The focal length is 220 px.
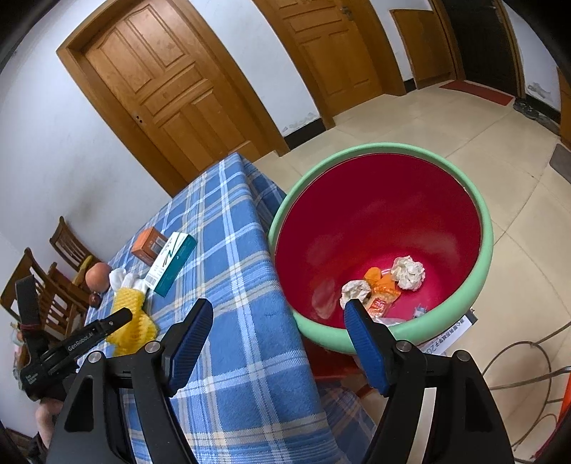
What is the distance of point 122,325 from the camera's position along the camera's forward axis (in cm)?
19.6

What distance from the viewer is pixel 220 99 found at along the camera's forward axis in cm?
140.2

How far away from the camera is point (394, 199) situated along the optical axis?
0.29 meters

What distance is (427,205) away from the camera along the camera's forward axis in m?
0.25

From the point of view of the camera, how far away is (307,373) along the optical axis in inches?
5.01

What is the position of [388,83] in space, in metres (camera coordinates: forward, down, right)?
(1.503, -1.544, 1.034)

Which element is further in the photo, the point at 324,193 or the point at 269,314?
the point at 324,193

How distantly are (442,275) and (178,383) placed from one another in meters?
0.38

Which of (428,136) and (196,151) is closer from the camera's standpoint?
(428,136)

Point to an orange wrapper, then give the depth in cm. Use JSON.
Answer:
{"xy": [384, 289], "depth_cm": 36.9}

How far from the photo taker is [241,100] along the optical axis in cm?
145.3

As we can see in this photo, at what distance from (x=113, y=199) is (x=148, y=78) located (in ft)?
3.34

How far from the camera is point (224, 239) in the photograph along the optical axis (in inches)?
9.98

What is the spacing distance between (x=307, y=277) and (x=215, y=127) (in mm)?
1678

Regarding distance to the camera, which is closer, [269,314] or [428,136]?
[269,314]

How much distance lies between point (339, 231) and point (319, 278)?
8.1 cm

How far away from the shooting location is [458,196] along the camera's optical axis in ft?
0.57

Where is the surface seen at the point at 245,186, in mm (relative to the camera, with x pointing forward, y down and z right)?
(316, -86, -52)
